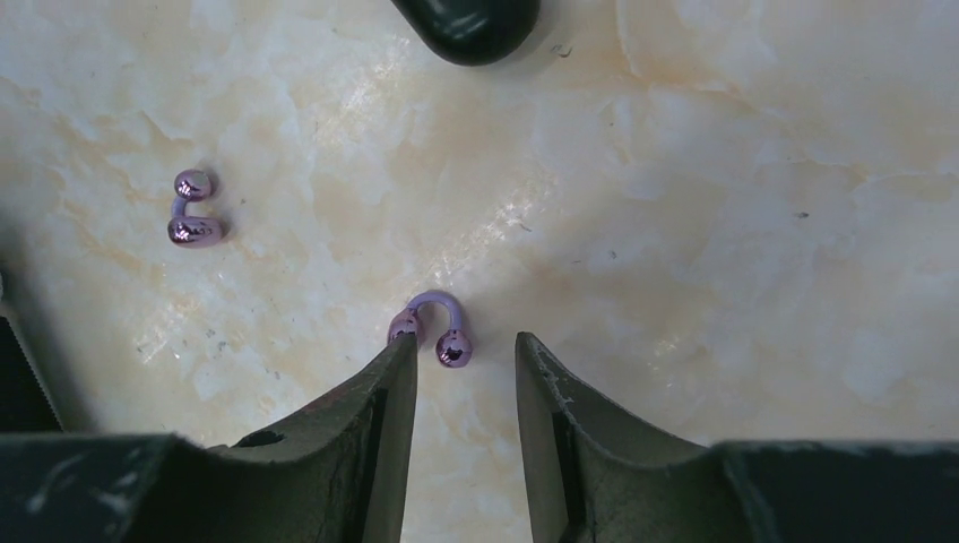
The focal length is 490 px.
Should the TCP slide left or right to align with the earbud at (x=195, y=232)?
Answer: left
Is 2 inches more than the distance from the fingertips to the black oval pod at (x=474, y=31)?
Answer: no
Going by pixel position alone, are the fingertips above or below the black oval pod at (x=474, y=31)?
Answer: below
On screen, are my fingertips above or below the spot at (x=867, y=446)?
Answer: above
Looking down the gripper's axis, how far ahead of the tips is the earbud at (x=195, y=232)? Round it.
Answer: 5 centimeters
